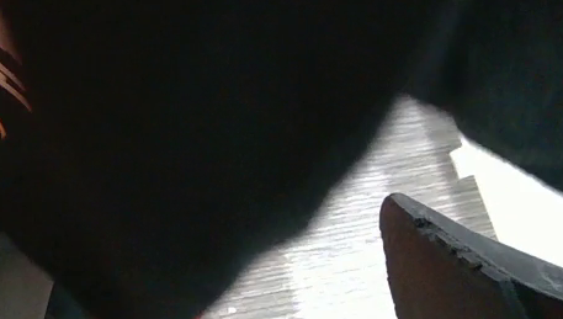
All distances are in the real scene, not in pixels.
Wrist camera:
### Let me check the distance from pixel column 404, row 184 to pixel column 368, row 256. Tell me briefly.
Roughly 0.040 m in a straight line.

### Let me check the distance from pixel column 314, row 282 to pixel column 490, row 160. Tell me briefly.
Roughly 0.107 m in a straight line.

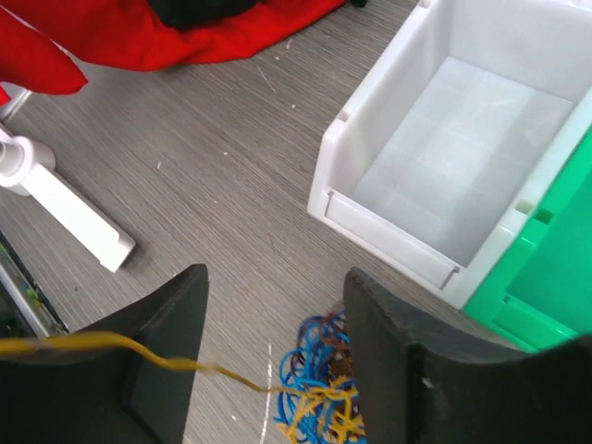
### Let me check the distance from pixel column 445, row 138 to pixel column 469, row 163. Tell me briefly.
Roughly 0.026 m in a straight line.

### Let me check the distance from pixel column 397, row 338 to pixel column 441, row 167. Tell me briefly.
Roughly 0.243 m in a straight line.

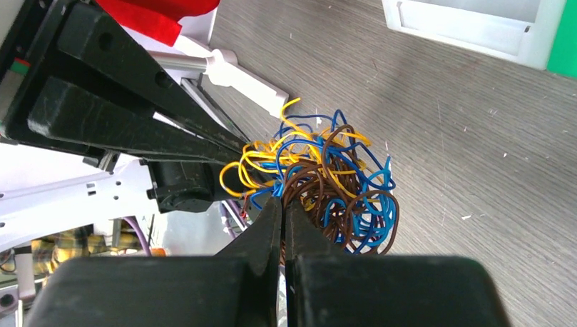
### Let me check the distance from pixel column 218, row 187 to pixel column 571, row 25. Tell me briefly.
Roughly 0.392 m in a straight line.

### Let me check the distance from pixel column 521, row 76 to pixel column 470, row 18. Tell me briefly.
Roughly 0.059 m in a straight line.

